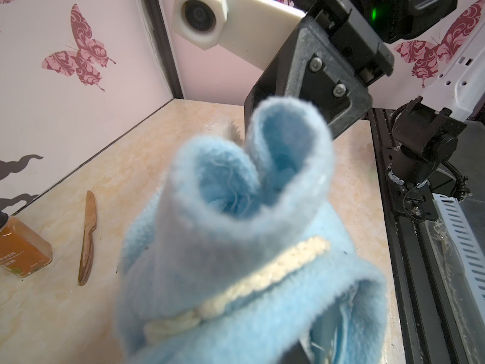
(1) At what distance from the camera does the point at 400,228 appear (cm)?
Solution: It's about 34.1cm away.
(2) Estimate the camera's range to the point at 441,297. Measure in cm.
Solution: The camera is 26.6cm from the point at 441,297.
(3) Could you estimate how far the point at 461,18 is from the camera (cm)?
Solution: Looks like 43.5cm.
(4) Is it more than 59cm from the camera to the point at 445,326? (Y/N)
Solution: N
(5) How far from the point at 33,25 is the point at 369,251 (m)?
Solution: Around 0.799m, point to point.
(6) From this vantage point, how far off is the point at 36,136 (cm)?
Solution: 49.9cm from the camera.
